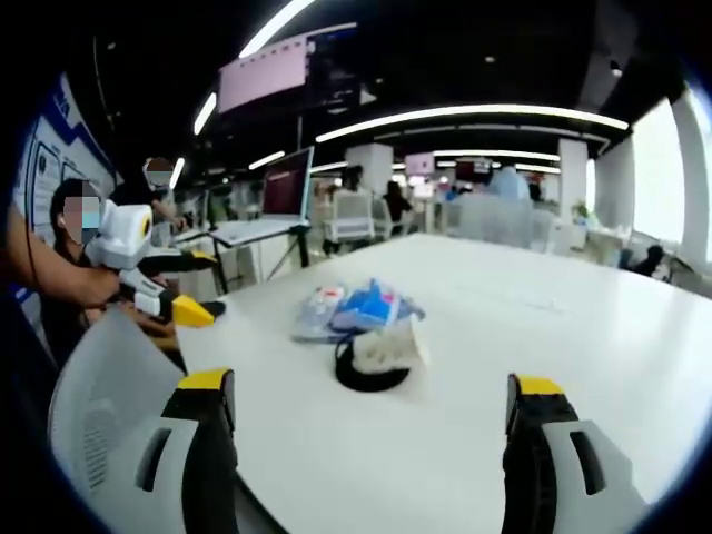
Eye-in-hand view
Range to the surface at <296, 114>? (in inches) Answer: Its depth is about 24.6in.
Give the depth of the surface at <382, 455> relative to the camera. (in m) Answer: Approximately 0.177m.
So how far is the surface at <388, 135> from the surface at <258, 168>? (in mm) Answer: ~3453mm
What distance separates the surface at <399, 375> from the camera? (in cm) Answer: Looks like 27.9cm.
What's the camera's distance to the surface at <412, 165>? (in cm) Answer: Somewhere near 353.1cm.
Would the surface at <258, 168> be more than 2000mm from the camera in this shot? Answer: Yes.
